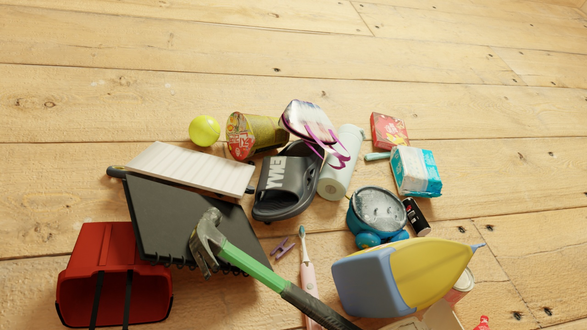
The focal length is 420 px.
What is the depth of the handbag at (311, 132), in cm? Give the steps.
Edges: (286, 107), (350, 158)
Real size across the view ≈ 16.4 cm
Apparent size = √((350 − 286)² + (158 − 107)²) = 82 px
Depth = focal length × real size ÷ apparent size = 420 × 16.4 ÷ 82 = 84.0 cm
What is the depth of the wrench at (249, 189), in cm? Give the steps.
Edges: (105, 172), (252, 193)
Real size across the view ≈ 27.6 cm
Apparent size = √((252 − 105)² + (193 − 172)²) = 148 px
Depth = focal length × real size ÷ apparent size = 420 × 27.6 ÷ 148 = 78.3 cm
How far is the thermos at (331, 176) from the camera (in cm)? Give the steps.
Edges: (353, 124), (327, 200)
Real size across the view ≈ 17.5 cm
Apparent size = √((353 − 327)² + (200 − 124)²) = 80 px
Depth = focal length × real size ÷ apparent size = 420 × 17.5 ÷ 80 = 91.9 cm
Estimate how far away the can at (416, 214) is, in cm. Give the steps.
Edges: (404, 198), (426, 235)
Real size across the view ≈ 8.8 cm
Apparent size = √((426 − 404)² + (235 − 198)²) = 43 px
Depth = focal length × real size ÷ apparent size = 420 × 8.8 ÷ 43 = 86.0 cm
